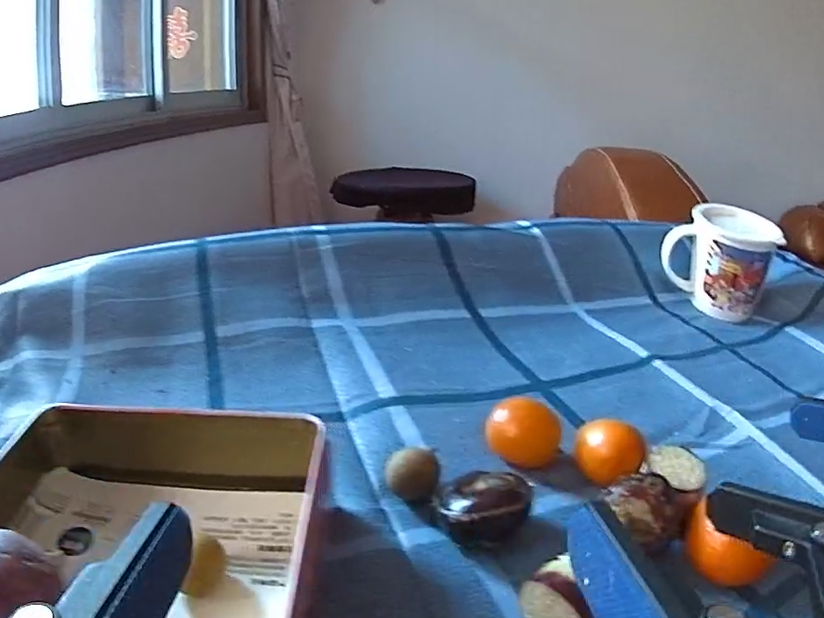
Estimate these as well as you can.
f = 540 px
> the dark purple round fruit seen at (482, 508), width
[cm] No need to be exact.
4 centimeters
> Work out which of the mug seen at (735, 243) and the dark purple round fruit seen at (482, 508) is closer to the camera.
The dark purple round fruit
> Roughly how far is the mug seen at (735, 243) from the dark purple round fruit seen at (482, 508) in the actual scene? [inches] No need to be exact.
15 inches
